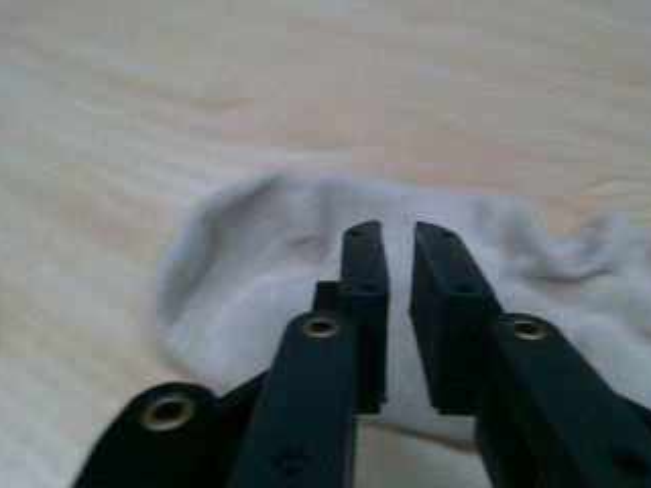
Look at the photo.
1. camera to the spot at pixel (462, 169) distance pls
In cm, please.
18.3 cm
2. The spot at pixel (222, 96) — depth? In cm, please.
21.1 cm
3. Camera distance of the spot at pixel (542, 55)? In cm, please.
22.5 cm
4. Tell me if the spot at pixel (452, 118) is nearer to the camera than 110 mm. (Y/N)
N
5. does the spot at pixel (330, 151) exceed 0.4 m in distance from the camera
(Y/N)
N
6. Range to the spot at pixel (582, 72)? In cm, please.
21.4 cm
